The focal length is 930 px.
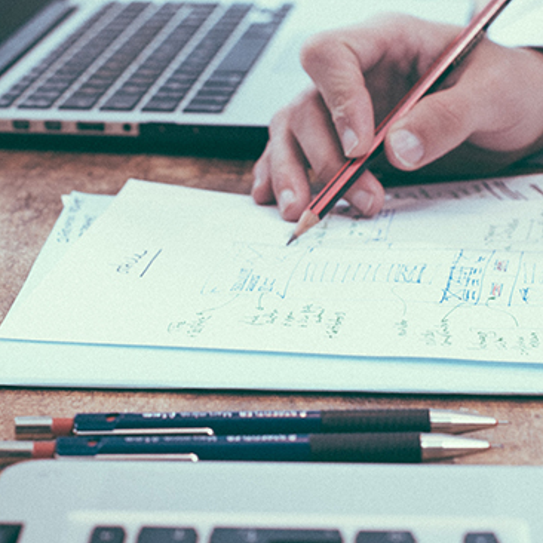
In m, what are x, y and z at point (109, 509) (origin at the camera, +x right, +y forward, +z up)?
(-0.05, 0.31, -0.08)

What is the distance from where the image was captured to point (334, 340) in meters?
0.41

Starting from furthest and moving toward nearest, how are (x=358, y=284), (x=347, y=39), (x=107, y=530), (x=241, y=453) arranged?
(x=347, y=39) → (x=358, y=284) → (x=241, y=453) → (x=107, y=530)

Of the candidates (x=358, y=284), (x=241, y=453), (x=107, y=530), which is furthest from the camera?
(x=358, y=284)

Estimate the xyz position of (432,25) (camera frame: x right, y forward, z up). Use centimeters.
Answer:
(10, 59, 16)

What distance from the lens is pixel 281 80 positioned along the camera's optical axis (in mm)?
657

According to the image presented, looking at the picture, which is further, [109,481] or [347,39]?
[347,39]

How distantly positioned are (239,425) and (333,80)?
0.24 meters

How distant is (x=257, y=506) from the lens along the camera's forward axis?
309 mm

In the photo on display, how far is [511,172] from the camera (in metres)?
0.58

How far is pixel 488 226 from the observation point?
1.65ft

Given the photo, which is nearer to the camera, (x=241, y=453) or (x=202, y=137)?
(x=241, y=453)

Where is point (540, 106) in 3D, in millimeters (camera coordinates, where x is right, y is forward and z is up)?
(167, 569, 103)

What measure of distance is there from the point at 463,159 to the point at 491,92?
0.05 metres

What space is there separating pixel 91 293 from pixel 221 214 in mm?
106

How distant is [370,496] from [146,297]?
18cm

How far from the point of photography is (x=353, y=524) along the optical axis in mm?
291

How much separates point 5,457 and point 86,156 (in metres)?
0.31

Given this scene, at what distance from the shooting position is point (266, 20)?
2.59 ft

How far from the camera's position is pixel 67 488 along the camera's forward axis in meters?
0.32

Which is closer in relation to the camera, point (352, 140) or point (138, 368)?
point (138, 368)

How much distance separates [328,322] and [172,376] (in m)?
0.07

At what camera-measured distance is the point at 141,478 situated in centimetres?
32
